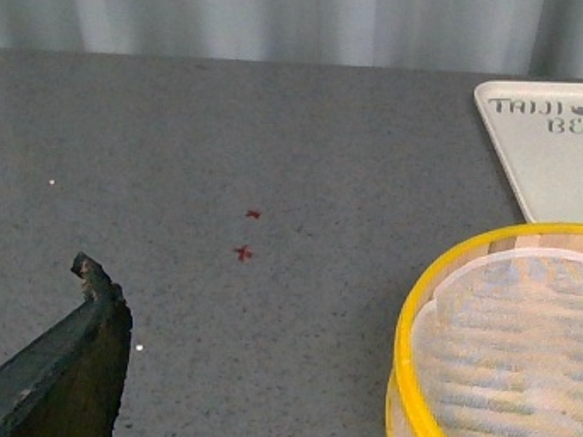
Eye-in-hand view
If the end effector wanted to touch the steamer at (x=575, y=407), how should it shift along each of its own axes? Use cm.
Move the gripper 11.2 centimeters right, 21.8 centimeters down and 16.8 centimeters forward.
